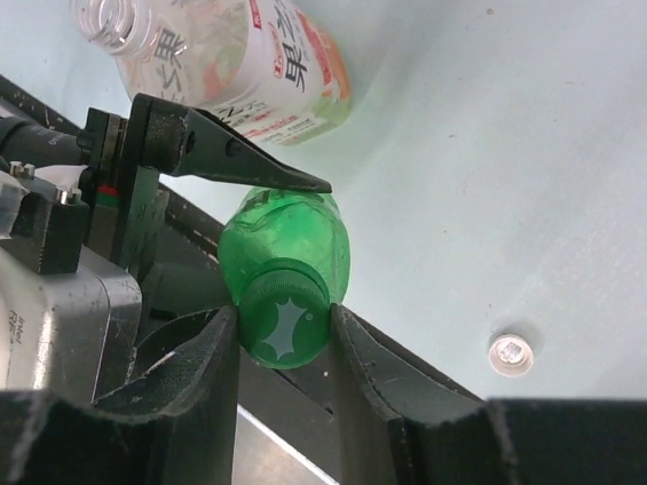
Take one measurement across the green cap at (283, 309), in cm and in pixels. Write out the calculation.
Actual size ≈ 3.2 cm
Edge pixels: (283, 270), (283, 368)
Apparent size = 368 − 270 = 98 px
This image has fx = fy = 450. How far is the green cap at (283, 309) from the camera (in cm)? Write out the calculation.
Depth = focal length × actual size / apparent size = 450 × 3.2 / 98 = 14.7 cm
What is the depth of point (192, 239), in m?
0.453
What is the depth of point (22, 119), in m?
0.170
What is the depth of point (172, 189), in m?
0.455
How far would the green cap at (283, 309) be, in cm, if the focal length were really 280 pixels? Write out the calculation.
Depth = focal length × actual size / apparent size = 280 × 3.2 / 98 = 9.1 cm
